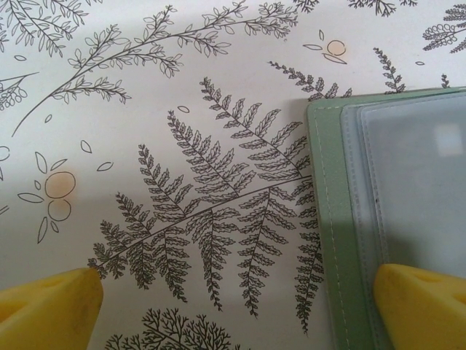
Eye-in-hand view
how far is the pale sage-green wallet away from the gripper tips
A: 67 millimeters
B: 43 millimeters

A

